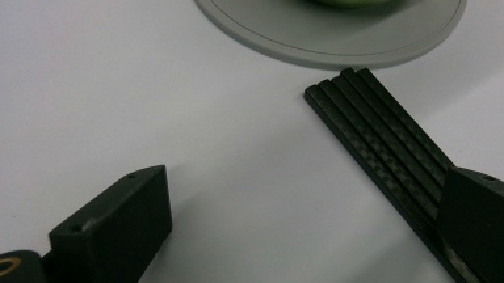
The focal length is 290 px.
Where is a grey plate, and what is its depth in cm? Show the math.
Location: (341, 39)
Endpoints: (227, 34), (449, 34)
Apparent size = 449 - 227 = 222 px
Physical size ~ 10.9 cm
Depth = focal length * physical size / apparent size = 290 * 10.9 / 222 = 14.2 cm
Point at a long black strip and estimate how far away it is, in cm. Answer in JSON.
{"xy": [383, 138], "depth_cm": 11.4}
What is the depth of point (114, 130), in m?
0.112
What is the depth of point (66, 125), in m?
0.112
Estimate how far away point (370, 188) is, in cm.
10.8
